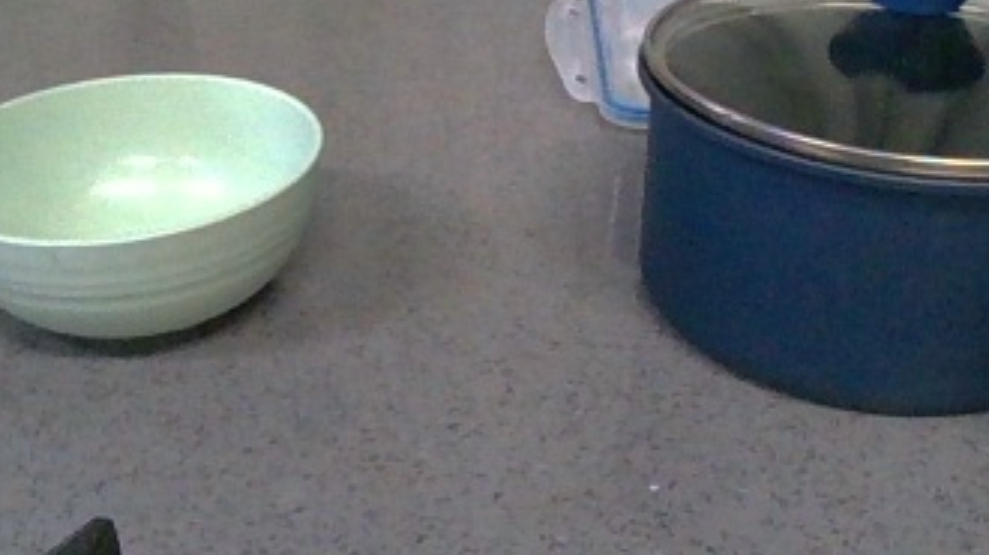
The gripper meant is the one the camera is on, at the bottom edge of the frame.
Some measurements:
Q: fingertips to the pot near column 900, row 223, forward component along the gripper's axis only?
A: The pot near column 900, row 223: 8.5 in.
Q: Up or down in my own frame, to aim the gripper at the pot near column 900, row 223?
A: Move down.
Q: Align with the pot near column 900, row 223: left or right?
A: From what I can see, right.
